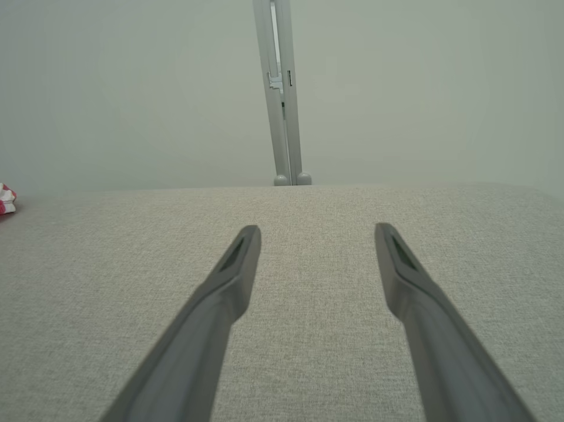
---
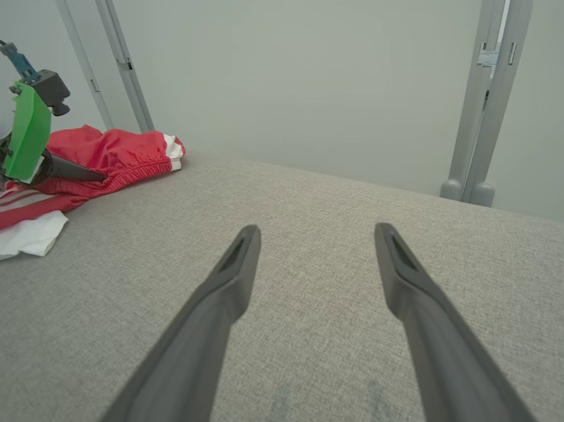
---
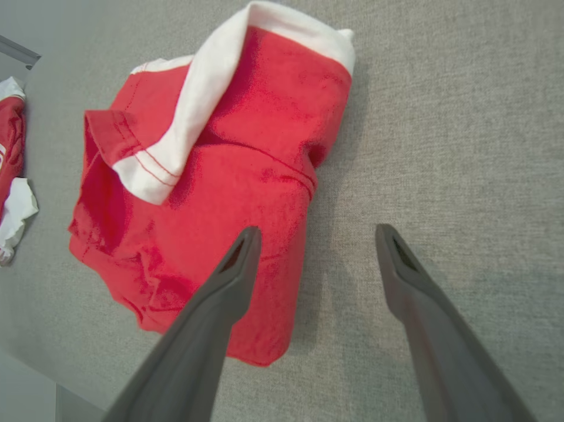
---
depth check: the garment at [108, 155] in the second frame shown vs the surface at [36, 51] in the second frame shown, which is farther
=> The surface at [36, 51] in the second frame shown is further away.
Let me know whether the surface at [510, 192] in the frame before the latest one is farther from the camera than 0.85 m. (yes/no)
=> no
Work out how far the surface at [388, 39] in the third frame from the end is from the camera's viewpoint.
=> The camera is 0.579 m from the surface at [388, 39] in the third frame from the end.
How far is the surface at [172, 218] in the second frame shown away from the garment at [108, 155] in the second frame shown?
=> Just about 0.146 m.
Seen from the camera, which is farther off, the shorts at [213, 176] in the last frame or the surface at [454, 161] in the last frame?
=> It's the shorts at [213, 176] in the last frame.
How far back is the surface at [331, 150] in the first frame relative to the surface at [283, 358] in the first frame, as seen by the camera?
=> It's 0.524 m deeper.
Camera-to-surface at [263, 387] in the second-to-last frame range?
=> The depth is 0.153 m.
